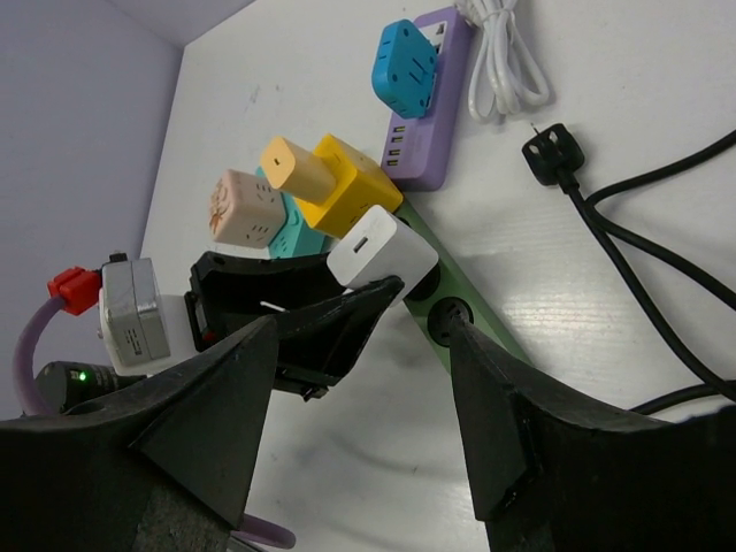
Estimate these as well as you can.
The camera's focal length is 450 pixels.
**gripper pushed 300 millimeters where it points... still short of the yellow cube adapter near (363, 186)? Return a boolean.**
False

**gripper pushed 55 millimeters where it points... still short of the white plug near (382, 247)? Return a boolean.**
True

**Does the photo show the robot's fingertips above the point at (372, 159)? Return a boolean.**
False

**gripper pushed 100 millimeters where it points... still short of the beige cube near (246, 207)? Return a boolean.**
True

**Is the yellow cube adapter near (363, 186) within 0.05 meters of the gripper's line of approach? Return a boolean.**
False

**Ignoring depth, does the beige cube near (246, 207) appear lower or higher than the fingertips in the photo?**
Higher

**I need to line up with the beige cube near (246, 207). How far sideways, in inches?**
4.7 left

